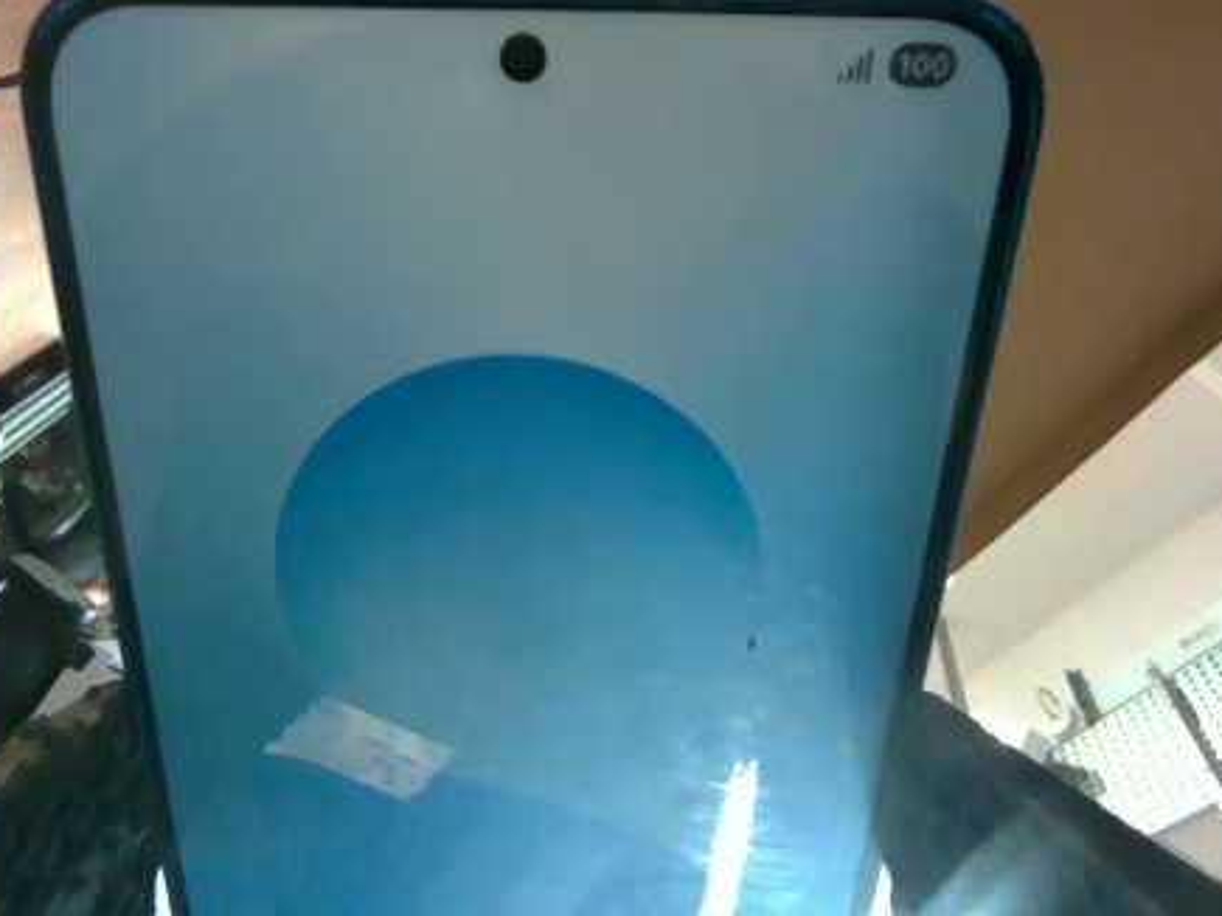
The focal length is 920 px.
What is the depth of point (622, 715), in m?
0.091
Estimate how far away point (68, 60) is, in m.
0.068
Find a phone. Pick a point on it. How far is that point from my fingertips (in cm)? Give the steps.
Where the fingertips would meet: at (537, 734), depth ~ 9.5 cm
Phone: at (535, 251), depth ~ 7.3 cm
Ahead = object depth - fingertip depth = 7.3 - 9.5 = -2.2 cm
Right of the fingertips ~ 0.0 cm
Down from the fingertips ~ -4.6 cm
Straight-line distance = sqrt(ahead**2 + right**2 + down**2) = sqrt((-2.2)**2 + 0.0**2 + (-4.6)**2) = 5.1 cm
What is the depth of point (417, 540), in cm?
8.3
